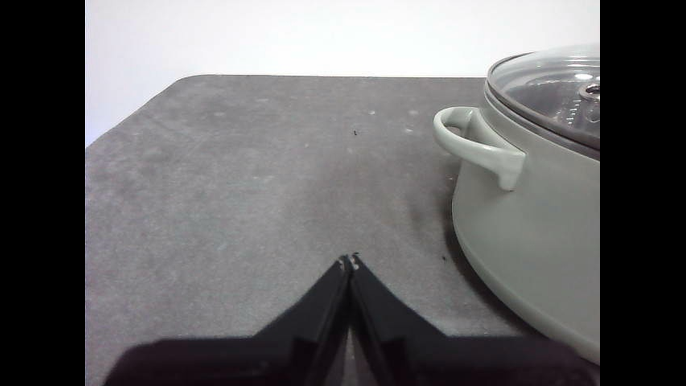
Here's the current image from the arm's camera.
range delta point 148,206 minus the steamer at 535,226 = 0.16 m
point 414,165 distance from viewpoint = 0.43 m
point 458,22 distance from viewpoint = 0.69 m
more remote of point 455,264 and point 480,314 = point 455,264
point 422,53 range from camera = 0.72 m
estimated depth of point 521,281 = 0.22 m
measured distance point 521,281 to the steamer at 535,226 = 0.04 m
